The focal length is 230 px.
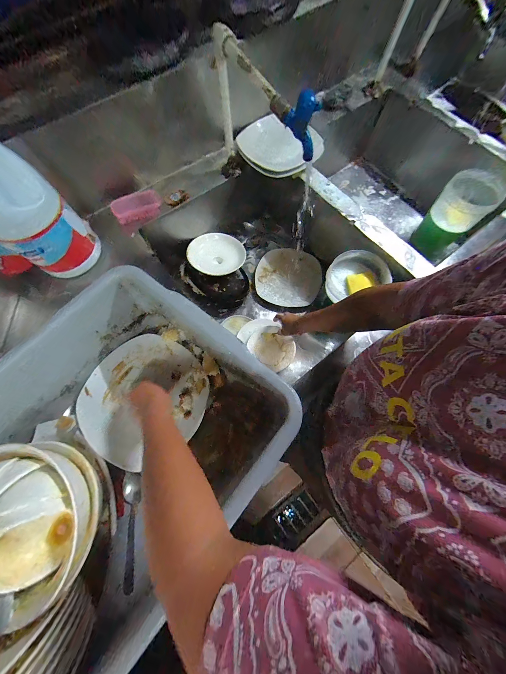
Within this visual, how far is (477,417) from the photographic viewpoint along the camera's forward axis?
0.164 m

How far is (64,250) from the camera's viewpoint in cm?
52.9

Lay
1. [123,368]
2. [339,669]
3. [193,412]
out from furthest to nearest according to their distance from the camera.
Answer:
[123,368] > [193,412] > [339,669]

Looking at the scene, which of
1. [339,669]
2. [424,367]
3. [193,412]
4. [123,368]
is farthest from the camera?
[123,368]

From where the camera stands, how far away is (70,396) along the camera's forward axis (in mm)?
474

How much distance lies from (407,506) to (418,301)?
260mm

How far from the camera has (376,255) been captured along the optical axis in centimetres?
63.5

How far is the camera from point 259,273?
0.892 metres

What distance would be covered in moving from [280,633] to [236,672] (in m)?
0.030

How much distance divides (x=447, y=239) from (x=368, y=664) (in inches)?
49.88

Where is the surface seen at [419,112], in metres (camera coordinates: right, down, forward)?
(0.594, -0.800, 0.816)

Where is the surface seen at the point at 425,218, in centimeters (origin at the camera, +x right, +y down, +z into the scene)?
(73.0, -50.1, 96.9)

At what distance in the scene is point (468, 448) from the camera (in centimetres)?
16.8

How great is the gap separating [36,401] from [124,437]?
0.178 metres

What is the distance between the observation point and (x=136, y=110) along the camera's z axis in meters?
0.627

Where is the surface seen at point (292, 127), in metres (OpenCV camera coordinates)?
(0.074, -0.387, 0.422)

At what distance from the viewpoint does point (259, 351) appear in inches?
29.29

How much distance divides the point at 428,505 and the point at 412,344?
0.134m

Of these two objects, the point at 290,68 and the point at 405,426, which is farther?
the point at 290,68

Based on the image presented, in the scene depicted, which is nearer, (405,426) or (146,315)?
(405,426)

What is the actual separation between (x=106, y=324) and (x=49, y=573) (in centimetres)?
38.3

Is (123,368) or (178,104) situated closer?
(123,368)

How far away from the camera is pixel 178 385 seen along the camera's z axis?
1.559ft
